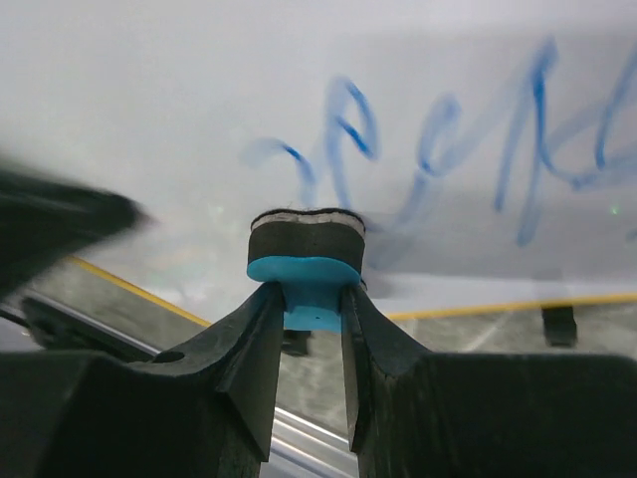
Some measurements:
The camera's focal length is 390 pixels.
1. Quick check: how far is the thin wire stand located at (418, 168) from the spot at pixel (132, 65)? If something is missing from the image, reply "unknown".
unknown
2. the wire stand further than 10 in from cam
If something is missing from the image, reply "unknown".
unknown
